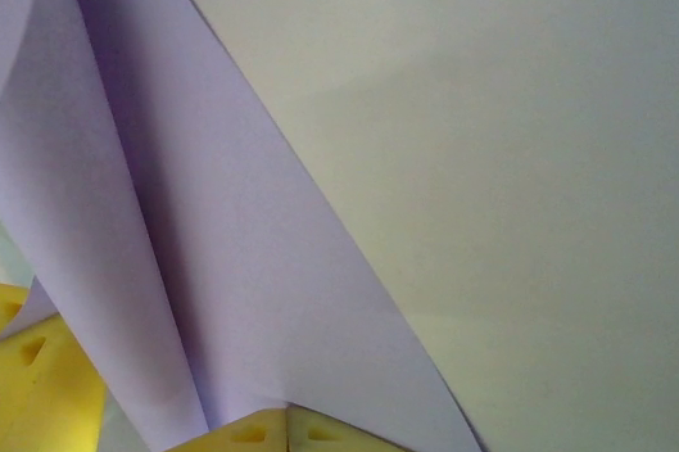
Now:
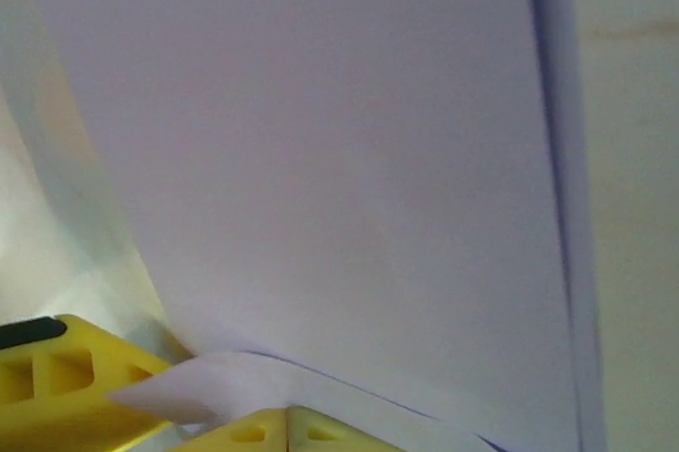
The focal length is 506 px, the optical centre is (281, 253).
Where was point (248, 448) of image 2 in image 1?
on the gripper
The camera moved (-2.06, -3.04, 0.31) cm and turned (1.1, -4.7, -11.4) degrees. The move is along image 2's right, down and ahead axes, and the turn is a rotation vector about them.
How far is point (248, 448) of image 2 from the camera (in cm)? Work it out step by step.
Match in image 1: it moves with the camera, so can't triangulate
Depth ~ 7.5 cm
